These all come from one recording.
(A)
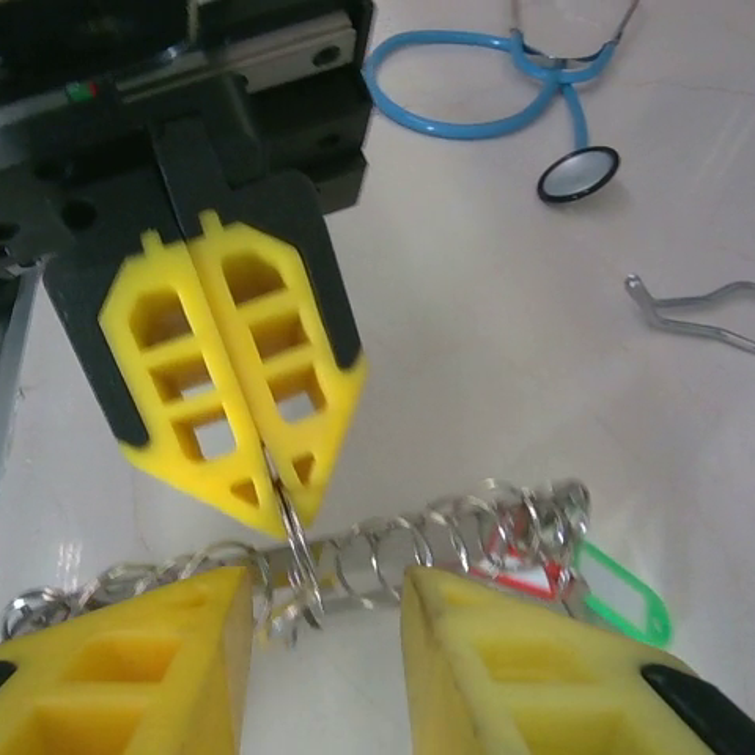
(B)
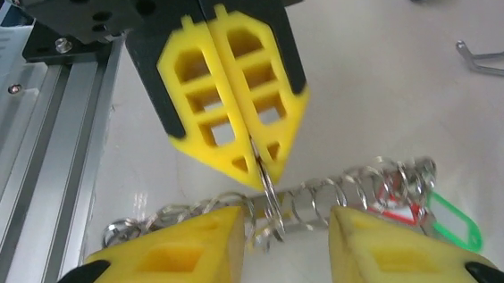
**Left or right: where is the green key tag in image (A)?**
right

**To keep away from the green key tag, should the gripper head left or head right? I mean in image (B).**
left

